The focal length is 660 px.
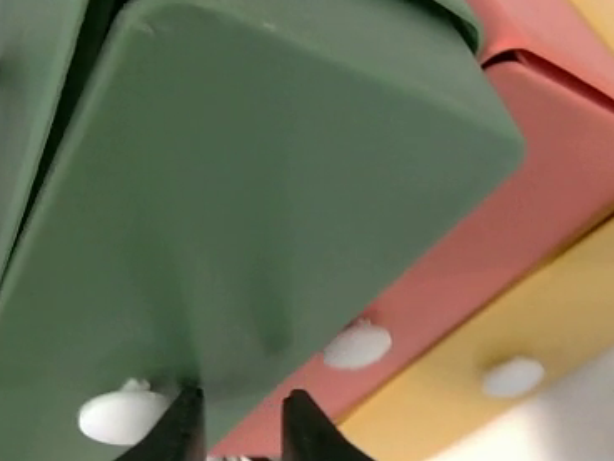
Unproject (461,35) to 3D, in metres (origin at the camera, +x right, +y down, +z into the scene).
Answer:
(0.029, -0.037, 0.133)

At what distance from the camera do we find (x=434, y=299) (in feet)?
0.636

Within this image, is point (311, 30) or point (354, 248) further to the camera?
point (354, 248)

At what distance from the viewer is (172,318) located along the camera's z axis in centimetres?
12.4

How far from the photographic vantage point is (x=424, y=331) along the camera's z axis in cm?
20.6

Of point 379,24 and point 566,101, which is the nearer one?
point 379,24

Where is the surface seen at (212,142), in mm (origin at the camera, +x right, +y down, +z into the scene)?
(-14, -13, 98)

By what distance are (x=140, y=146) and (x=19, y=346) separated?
5.2 centimetres

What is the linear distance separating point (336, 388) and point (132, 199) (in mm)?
138

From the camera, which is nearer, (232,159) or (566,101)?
(232,159)

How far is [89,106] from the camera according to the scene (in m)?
0.089

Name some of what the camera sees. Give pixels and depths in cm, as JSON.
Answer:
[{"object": "tipped-up green tray", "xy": [261, 181], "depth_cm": 10.6}]

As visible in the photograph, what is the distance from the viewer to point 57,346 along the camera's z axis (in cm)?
12.3

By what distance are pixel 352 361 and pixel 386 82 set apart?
0.388ft

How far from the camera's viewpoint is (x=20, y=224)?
0.382ft

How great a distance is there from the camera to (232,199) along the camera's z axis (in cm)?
10.7

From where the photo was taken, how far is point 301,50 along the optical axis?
0.299ft
